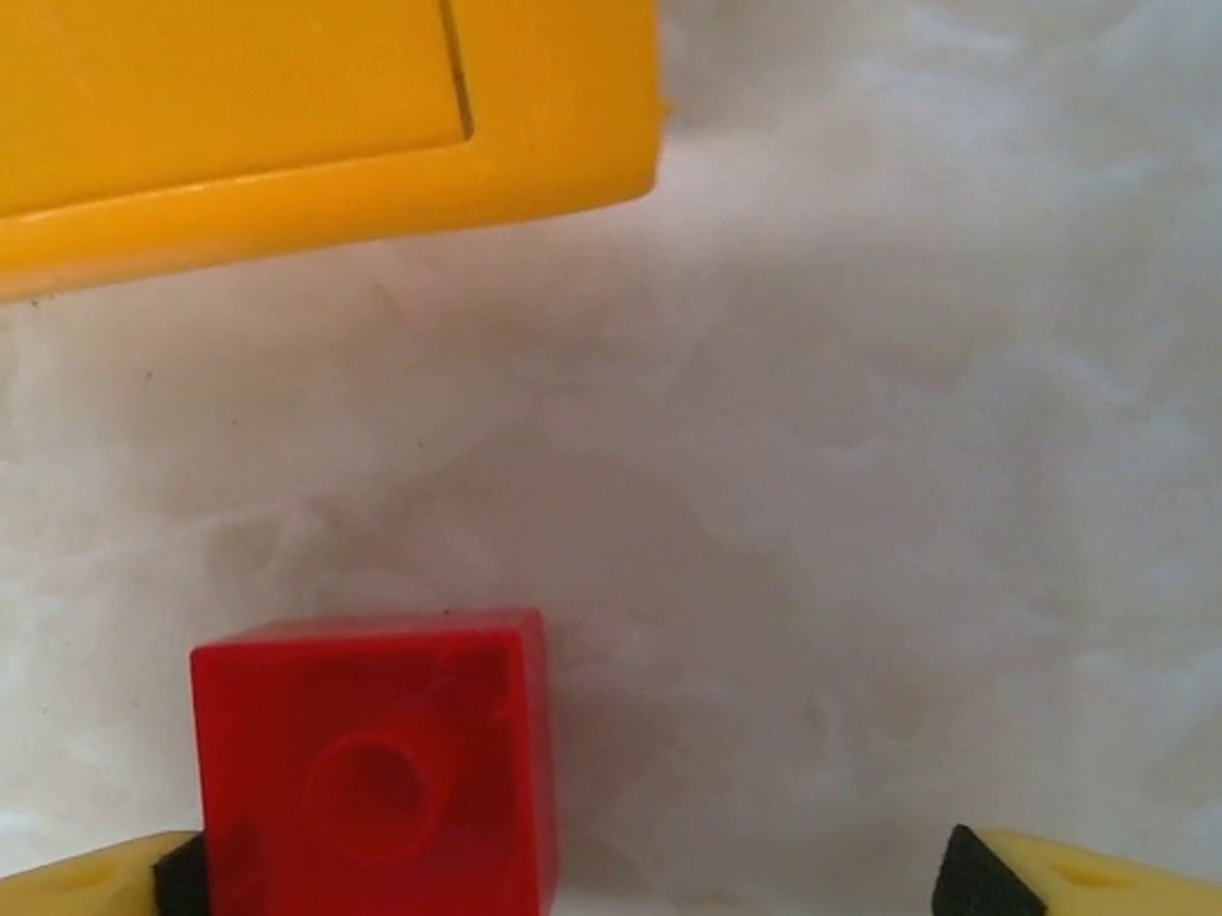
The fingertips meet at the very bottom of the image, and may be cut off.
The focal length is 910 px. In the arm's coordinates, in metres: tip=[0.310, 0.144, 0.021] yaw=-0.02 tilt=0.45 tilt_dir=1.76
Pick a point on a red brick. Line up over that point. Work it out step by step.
Red brick: pixel (376, 788)
Going straight down, the gripper lands at: (596, 831)
Offset right in the image ~ -0.020 m
Offset up in the image ~ 0.012 m
Image right, in the arm's axes = (cos(yaw), sin(yaw)) = (cos(-0.02), sin(-0.02)) = (1.000, -0.020)
Image up, in the arm's axes = (-sin(yaw), cos(yaw)) = (0.020, 1.000)
Move = offset right * image right + offset up * image up = -0.020 * (1.000, -0.020) + 0.012 * (0.020, 1.000) = (-0.020, 0.012) m
Target = tip + move = (0.310, 0.144) + (-0.020, 0.012) = (0.290, 0.156) m
Length of the move = sqrt((-0.020)**2 + 0.012**2) = 0.023 m
Lined up already (within 0.02 m)? 0.023 >= 0.02, so no
